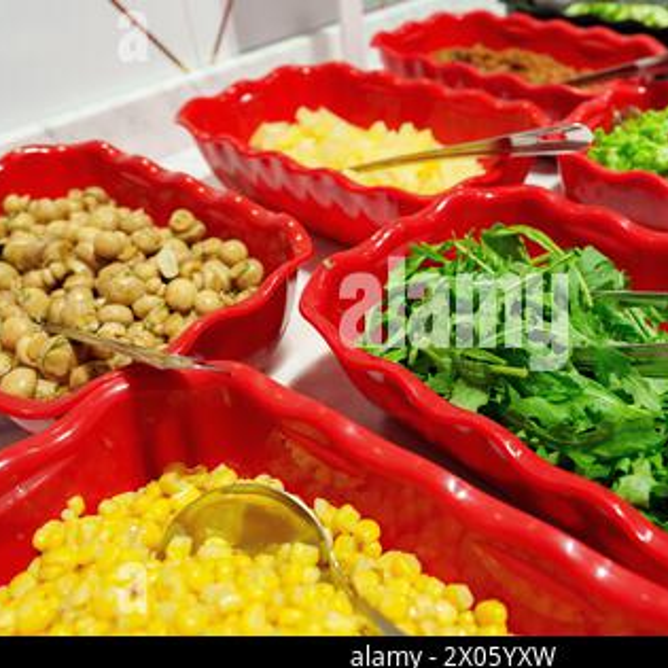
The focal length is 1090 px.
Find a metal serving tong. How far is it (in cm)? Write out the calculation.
Location: (499, 147)
Edges: (348, 168), (592, 134)
Span in pixels = sqrt((592 - 348)^2 + (168 - 134)^2) = 246 px
True span ≈ 15.0 cm
Depth = focal length * true span / span in pixels = 1090 * 15.0 / 246 = 66.5 cm
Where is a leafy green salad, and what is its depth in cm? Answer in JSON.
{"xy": [628, 416], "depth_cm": 49.4}
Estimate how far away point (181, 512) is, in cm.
50.3
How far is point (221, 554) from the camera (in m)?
0.488
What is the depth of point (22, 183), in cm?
69.4
